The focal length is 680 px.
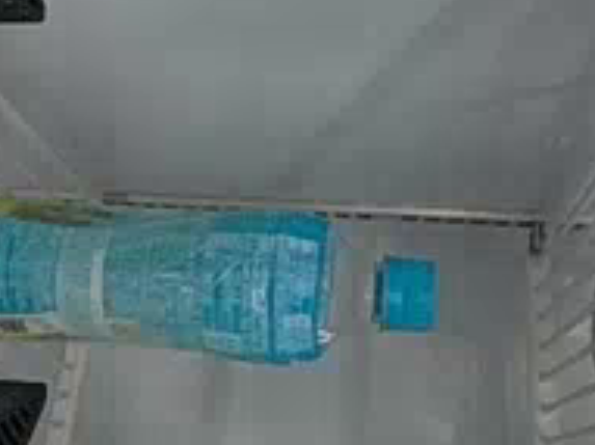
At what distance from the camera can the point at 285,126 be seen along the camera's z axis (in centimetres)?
33.3

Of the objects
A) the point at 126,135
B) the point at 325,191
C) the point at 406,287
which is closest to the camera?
the point at 406,287

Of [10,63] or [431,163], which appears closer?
[10,63]

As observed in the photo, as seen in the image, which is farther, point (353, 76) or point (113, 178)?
point (113, 178)

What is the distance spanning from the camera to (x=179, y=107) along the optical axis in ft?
1.064

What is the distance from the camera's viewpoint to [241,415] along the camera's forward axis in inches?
16.81

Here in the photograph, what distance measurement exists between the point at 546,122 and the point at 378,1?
0.384 ft

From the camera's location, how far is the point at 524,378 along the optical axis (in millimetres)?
416

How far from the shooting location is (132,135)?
354 mm

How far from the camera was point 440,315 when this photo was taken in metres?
0.430

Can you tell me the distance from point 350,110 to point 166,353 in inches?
8.40

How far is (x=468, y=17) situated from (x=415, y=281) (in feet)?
0.340

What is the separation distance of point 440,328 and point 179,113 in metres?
0.214

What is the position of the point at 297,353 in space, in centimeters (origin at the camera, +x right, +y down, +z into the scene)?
(0.0, 5.1, 26.9)

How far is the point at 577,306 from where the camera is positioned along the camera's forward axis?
0.334m

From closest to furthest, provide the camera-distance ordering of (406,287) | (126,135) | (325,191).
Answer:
1. (406,287)
2. (126,135)
3. (325,191)

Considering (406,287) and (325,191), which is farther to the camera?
(325,191)

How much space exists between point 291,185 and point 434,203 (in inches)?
3.45

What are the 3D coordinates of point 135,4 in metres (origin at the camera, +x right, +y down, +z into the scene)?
(-0.061, -0.082, 0.250)

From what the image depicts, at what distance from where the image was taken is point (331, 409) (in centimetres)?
42.3

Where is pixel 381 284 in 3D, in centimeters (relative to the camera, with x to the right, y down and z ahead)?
(3.4, 2.5, 27.6)

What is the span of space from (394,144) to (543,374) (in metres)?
0.154

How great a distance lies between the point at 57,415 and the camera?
1.331 feet
